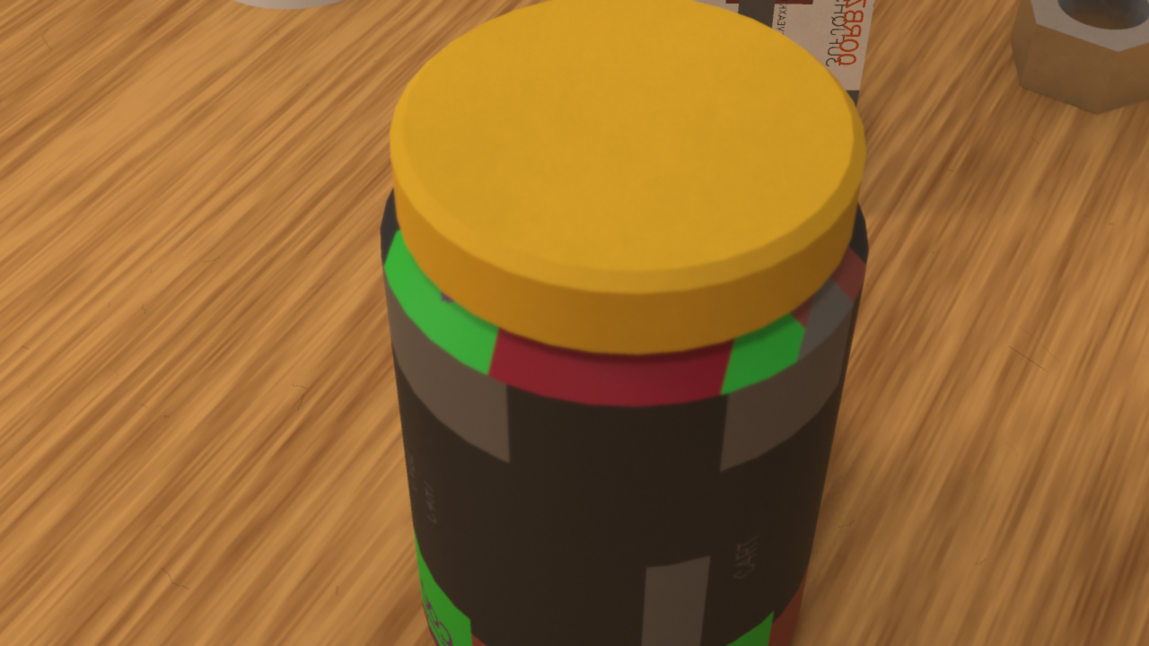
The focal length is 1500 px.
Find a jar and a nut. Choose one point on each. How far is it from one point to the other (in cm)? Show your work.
Jar: at (620, 322), depth: about 19.1 cm
Nut: at (1083, 51), depth: about 39.0 cm
Offset across the image: about 14.5 cm
Depth offset = 39.0 - 19.1 = 19.9 cm
Straight-line distance = sqrt(offset across the image^2 + depth offset^2) = sqrt(14.5^2 + 19.9^2) = 24.6 cm
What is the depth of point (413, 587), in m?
0.292
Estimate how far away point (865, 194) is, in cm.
37.6
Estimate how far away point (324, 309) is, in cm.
34.6
